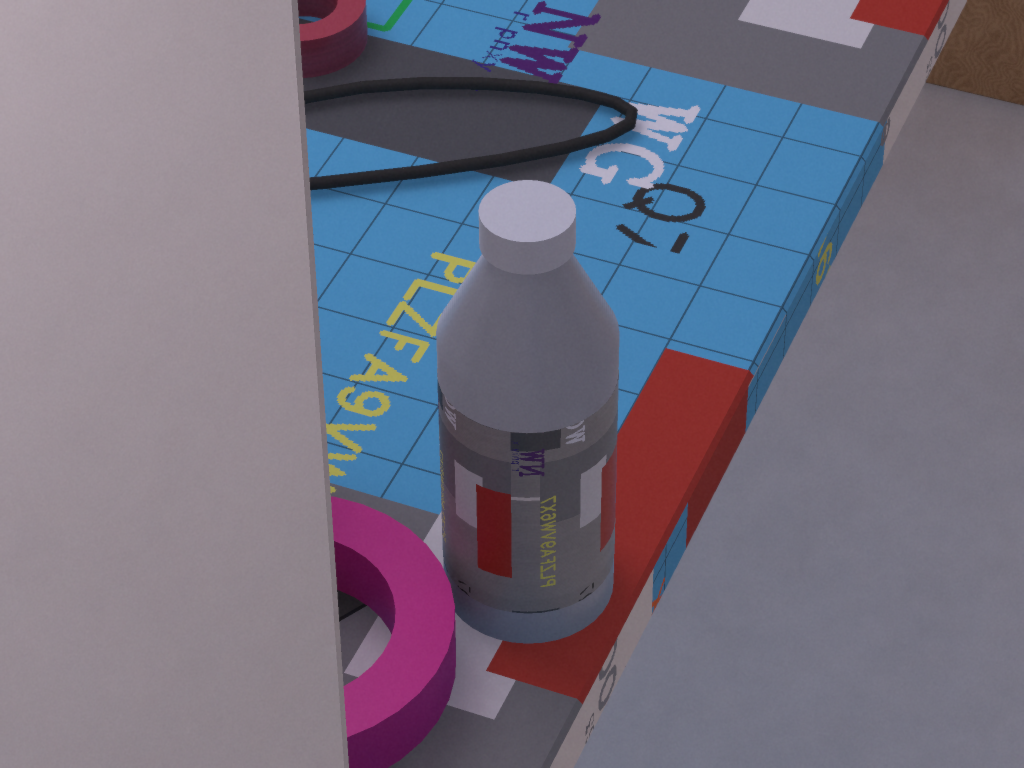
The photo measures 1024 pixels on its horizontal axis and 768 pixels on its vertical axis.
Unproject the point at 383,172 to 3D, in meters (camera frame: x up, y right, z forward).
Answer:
(0.084, -0.051, 1.185)

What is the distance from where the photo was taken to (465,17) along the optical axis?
1273mm

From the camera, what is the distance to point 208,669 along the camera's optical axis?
2.401ft

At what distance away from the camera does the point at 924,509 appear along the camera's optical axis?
6.985 feet

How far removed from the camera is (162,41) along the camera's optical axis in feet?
1.994

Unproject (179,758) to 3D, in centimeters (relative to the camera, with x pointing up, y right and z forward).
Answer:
(-9.3, -8.3, 74.4)

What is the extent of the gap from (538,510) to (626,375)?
0.151 metres

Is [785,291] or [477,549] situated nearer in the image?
[477,549]

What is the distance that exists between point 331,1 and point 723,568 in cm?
90.4

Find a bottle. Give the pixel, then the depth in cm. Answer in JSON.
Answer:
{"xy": [528, 425], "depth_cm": 94.1}

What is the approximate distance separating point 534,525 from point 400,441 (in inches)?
4.86

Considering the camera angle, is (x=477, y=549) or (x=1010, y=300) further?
(x=1010, y=300)

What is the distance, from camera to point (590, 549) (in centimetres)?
99.1

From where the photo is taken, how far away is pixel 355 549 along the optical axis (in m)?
1.006

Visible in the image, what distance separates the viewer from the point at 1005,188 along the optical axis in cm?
239.3

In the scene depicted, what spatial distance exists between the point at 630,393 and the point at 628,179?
12.5 centimetres

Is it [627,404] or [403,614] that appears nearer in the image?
[403,614]

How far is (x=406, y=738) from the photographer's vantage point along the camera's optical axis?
0.967 m
